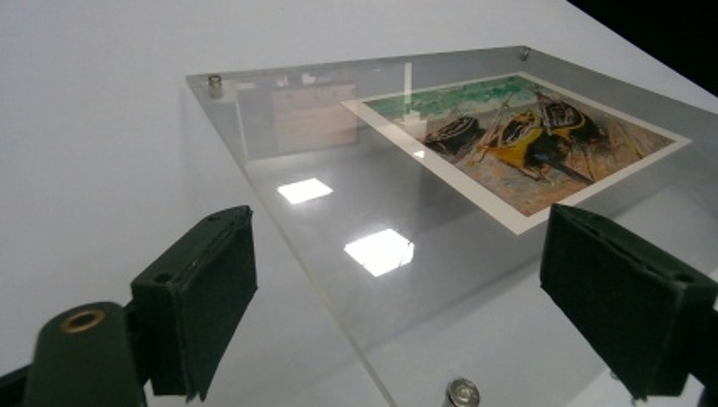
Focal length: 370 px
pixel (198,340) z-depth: 68 millimetres
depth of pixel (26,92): 205 millimetres
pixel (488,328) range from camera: 175 millimetres
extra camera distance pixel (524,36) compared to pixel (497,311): 230 millimetres
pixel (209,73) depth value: 250 millimetres
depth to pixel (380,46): 325 millimetres
